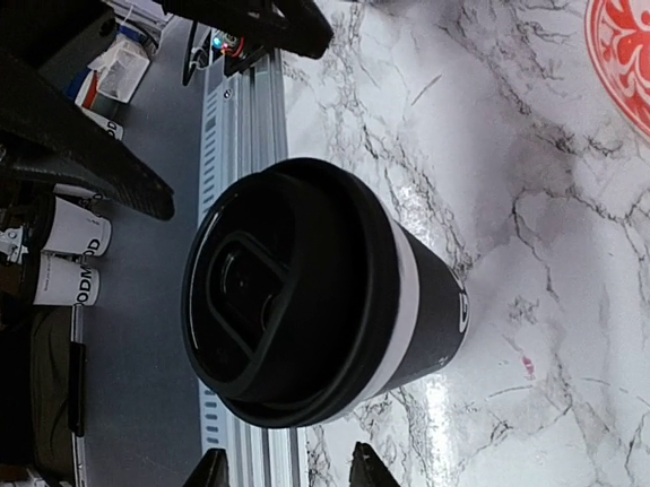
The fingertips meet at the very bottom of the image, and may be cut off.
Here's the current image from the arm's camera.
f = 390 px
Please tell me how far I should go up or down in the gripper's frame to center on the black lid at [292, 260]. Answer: up 48 millimetres
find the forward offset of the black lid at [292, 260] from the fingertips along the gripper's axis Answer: 25 millimetres
